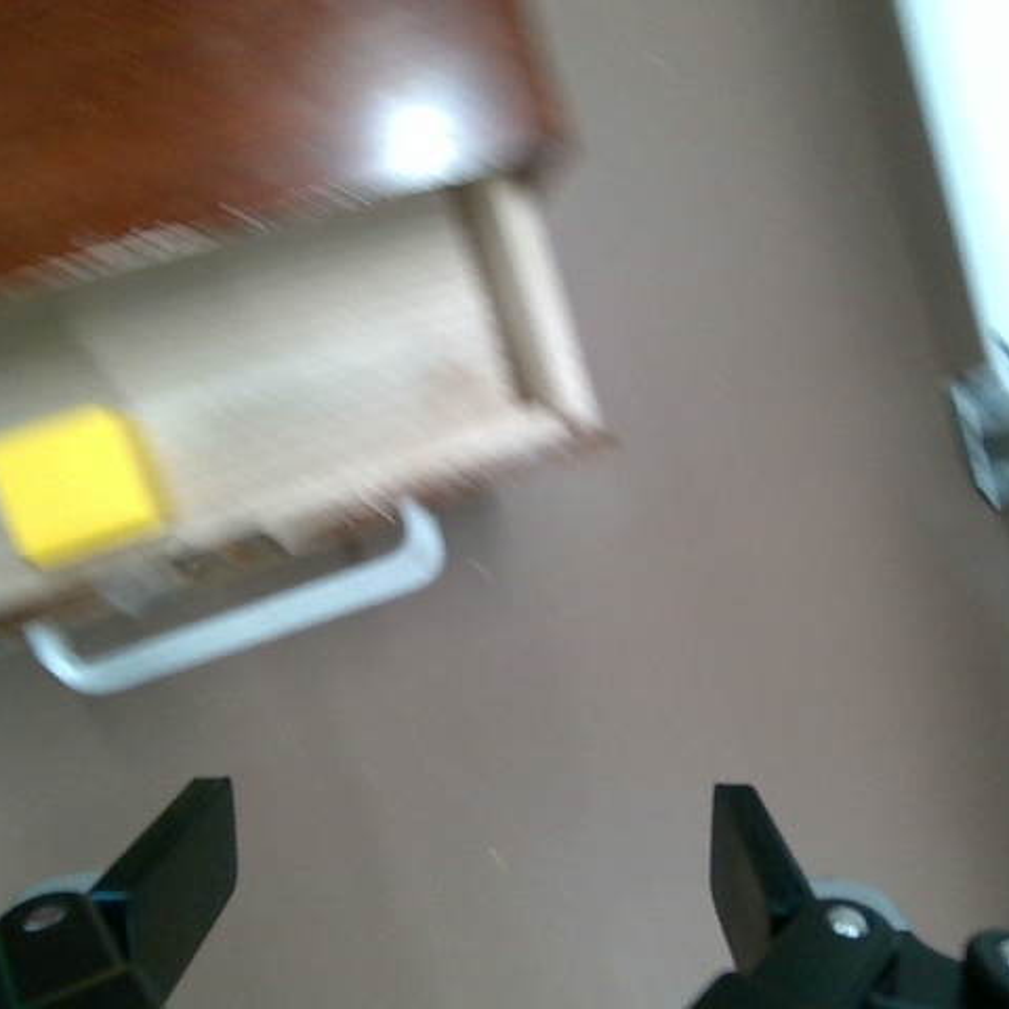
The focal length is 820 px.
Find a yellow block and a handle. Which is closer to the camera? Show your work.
Yellow block: at (70, 474), depth ≈ 31.2 cm
Handle: at (415, 562), depth ≈ 36.5 cm
Compare the depths: 31.2 < 36.5
Closer to the camera: yellow block
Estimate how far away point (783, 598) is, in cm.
57.2
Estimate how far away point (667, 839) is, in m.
0.56
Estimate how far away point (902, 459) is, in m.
0.59
